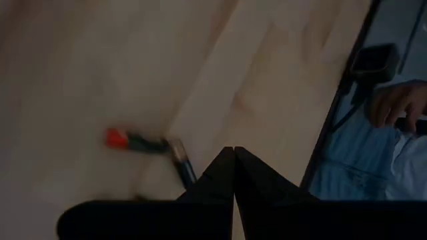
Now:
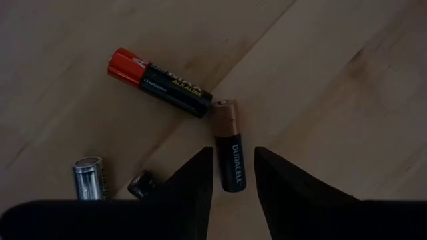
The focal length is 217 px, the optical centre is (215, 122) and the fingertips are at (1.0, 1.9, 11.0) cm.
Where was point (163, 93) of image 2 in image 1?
[141, 146]
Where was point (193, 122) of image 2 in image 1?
[159, 156]
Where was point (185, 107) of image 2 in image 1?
[154, 151]
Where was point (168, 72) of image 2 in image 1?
[141, 137]
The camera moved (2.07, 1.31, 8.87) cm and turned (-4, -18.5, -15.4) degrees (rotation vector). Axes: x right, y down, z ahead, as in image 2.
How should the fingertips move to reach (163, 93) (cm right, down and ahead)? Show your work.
In image 1: (141, 146)
Lens distortion: small
Without the rotation = (141, 146) rotated by (4, 18.5, 15.4) degrees = (212, 120)
Parallax in x = 212 - 163 = 49 px
Pixels from centre = 212 - 215 = -3 px
Depth = (focal length * move right - pixels from centre * move ahead) / parallax = (217 * 2.07 - (-3) * 8.87) / 49 = (449.19 - (-26.61)) / 49 = 475.8 / 49 = 9.7 cm
Right of the camera = (x - centre x) * depth / focal length = (163 - 215) * 9.7 / 217 = -2.3 cm
Down from the camera = (y - centre y) * depth / focal length = (93 - 122) * 9.7 / 217 = -1.3 cm
Offset = (right, down, depth) - fingertips = (-2.3, -1.3, 9.7) - (1.0, 1.9, 11.0) = (-3.3, -3.2, -1.3) cm
Between the fingers? no
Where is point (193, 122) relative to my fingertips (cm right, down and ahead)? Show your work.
In image 1: (159, 156)
Lens distortion: small
Without the rotation = (159, 156) rotated by (4, 18.5, 15.4) degrees = (225, 134)
Parallax in x = 225 - 193 = 32 px
Pixels from centre = 225 - 215 = 10 px
Depth = (focal length * move right - pixels from centre * move ahead) / parallax = (217 * 2.07 - 10 * 8.87) / 32 = (449.19 - 88.7) / 32 = 360.49 / 32 = 11.3 cm
Right of the camera = (x - centre x) * depth / focal length = (193 - 215) * 11.3 / 217 = -1.1 cm
Down from the camera = (y - centre y) * depth / focal length = (122 - 122) * 11.3 / 217 = 0.0 cm
Offset = (right, down, depth) - fingertips = (-1.1, 0.0, 11.3) - (1.0, 1.9, 11.0) = (-2.1, -1.9, 0.3) cm
Between the fingers? maybe
